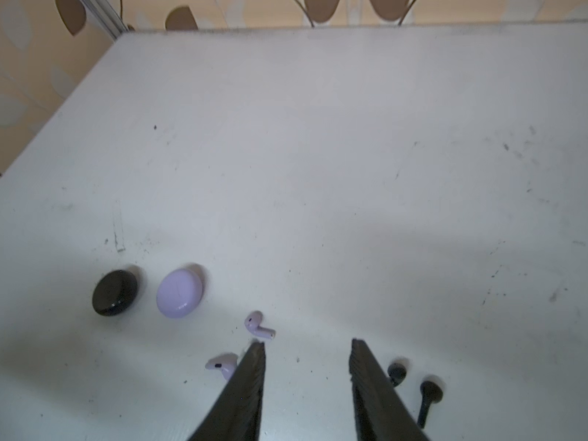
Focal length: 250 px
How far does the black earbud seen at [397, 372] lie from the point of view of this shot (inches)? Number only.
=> 8.2
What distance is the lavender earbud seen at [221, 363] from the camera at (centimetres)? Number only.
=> 25.1
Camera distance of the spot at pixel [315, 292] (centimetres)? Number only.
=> 25.8
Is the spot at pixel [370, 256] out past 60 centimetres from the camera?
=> No.
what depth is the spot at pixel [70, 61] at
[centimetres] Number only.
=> 58.6
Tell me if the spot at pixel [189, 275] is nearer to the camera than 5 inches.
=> No.
